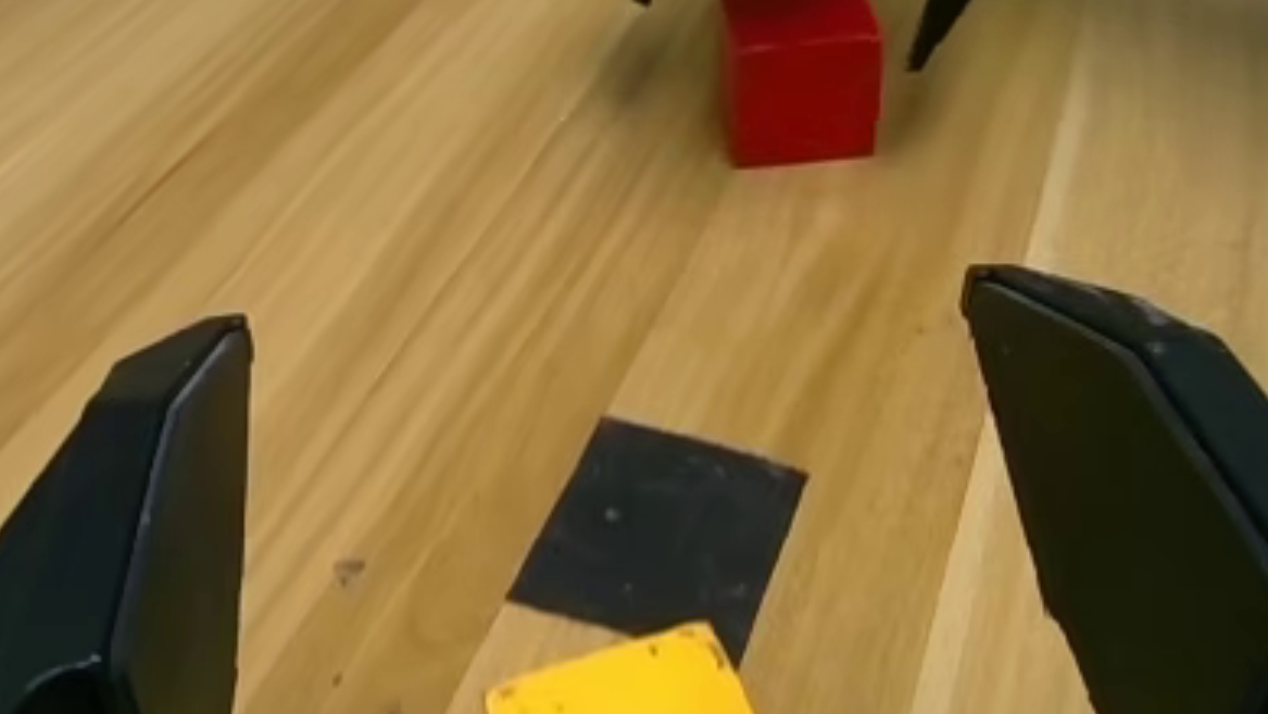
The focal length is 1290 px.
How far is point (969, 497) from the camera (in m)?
0.268
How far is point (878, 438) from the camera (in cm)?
28.4
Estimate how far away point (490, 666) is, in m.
0.252
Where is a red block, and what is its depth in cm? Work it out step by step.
Position in the image: (796, 34)
Edges: (724, 70), (880, 66)
Apparent size = sqrt((880 - 724)^2 + (70 - 66)^2) = 156 px
Physical size: about 4.2 cm
Distance = focal length * physical size / apparent size = 1290 * 4.2 / 156 = 34.7 cm
